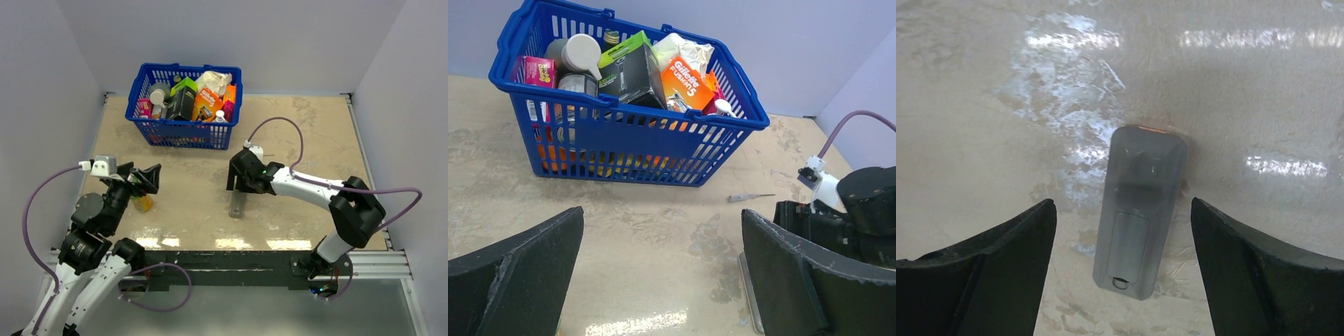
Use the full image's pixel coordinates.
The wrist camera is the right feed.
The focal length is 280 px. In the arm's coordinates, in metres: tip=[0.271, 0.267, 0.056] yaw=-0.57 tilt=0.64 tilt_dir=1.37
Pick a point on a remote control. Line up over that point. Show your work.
Remote control: pixel (1137, 210)
Where the gripper would land: (1135, 187)
Gap right in the picture ≈ 0.002 m
Gap up in the picture ≈ -0.016 m
Picture right, in the arm's axes = (cos(yaw), sin(yaw)) = (cos(-0.57), sin(-0.57)) = (0.842, -0.540)
Picture up, in the arm's axes = (-sin(yaw), cos(yaw)) = (0.540, 0.842)
Move = gap right · picture right + gap up · picture up = 0.002 · (0.842, -0.540) + (-0.016) · (0.540, 0.842) = (-0.007, -0.015) m
Goal = tip + move = (0.271, 0.267) + (-0.007, -0.015) = (0.264, 0.252) m
Distance to move = √((-0.007)² + (-0.015)²) = 0.017 m
Lined up to begin with (within 0.02 m)? 0.017 < 0.02, so yes
